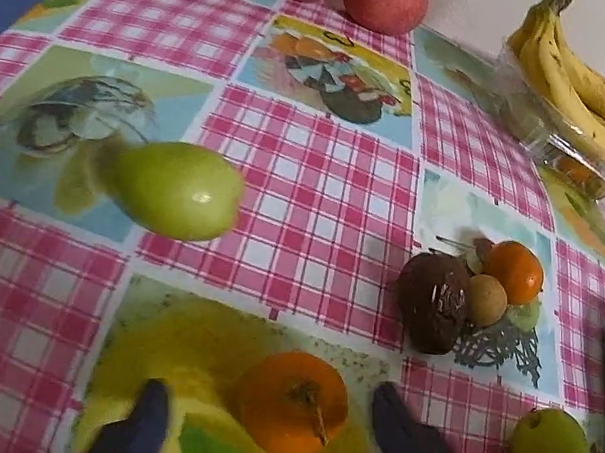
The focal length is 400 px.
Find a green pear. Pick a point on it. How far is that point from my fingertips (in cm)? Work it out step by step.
Where the fingertips would meet: at (264, 383), depth ≈ 13.1 cm
Green pear: at (178, 189), depth ≈ 13.5 cm
Forward = object depth - fingertip depth = 13.5 - 13.1 = 0.4 cm
Right of the fingertips ≈ -3.0 cm
Down from the fingertips ≈ -6.6 cm
Total distance = √(forward² + right² + down²) = √(0.4² + (-3.0)² + (-6.6)²) = 7.3 cm
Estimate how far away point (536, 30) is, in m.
0.223
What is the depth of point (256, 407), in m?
0.117
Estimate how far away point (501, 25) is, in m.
0.316
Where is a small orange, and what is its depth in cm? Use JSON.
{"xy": [291, 396], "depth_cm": 11.4}
